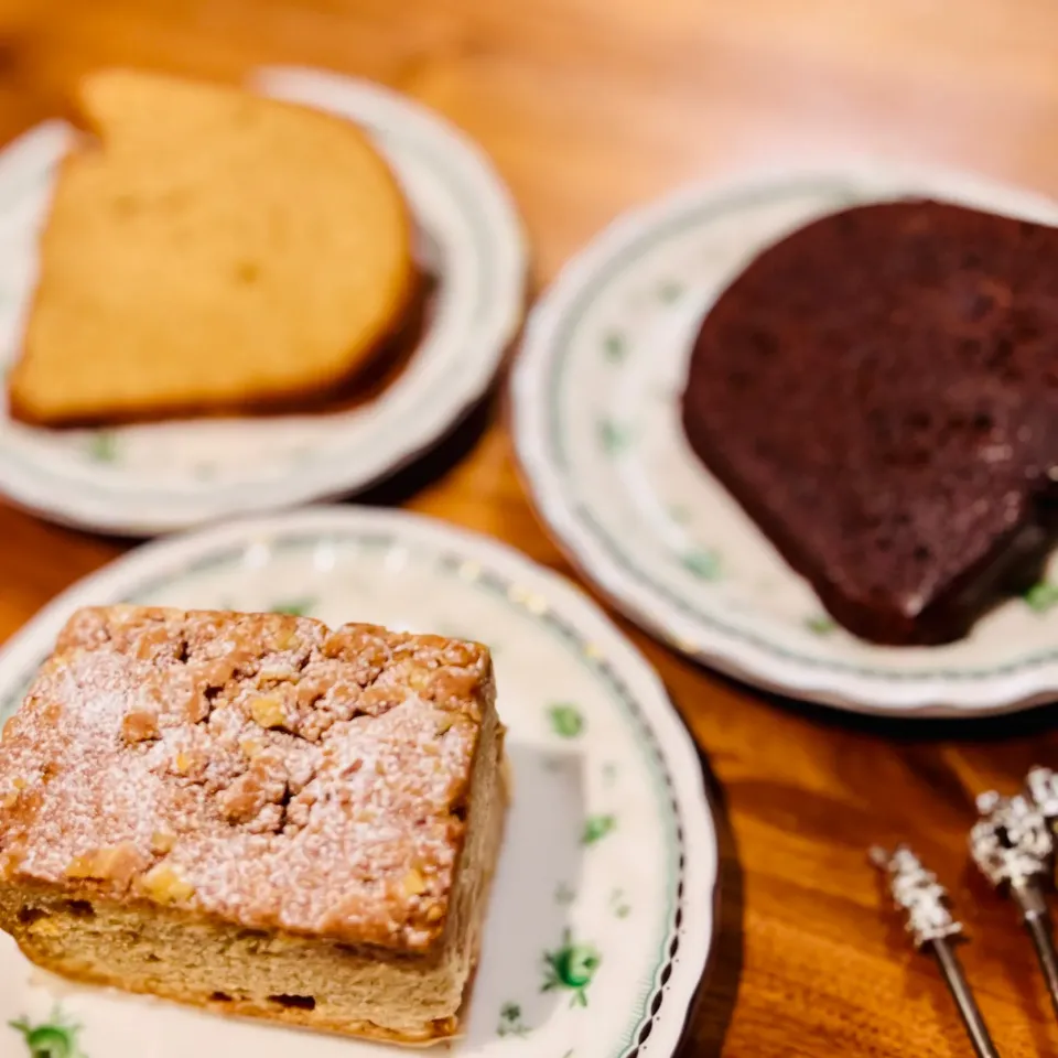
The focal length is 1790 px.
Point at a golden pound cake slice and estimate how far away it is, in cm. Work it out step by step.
Location: (207, 255)
Endpoints: (25, 334), (392, 175)
Size in pixels = sqrt((392 - 25)^2 + (334 - 175)^2) = 400 px
True size: about 9.5 cm
Depth = focal length * true size / size in pixels = 1790 * 9.5 / 400 = 42.5 cm
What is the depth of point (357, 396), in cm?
41.4
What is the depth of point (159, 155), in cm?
45.2
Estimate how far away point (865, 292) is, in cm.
39.0
